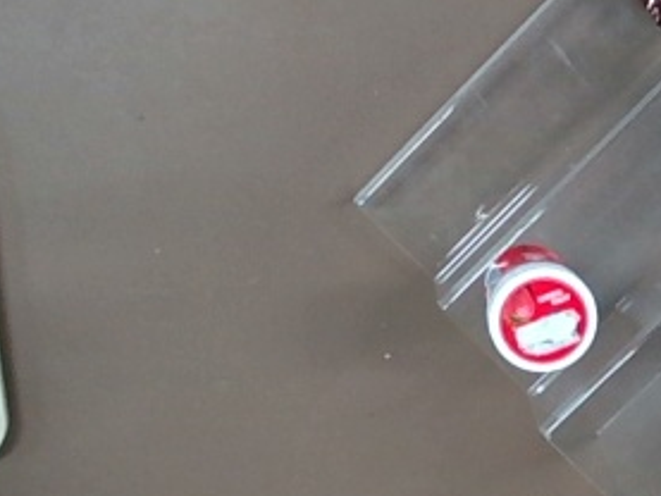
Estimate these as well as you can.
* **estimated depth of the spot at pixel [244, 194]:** 63.6 cm
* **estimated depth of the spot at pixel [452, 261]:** 62.1 cm
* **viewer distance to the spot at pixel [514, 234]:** 60.3 cm
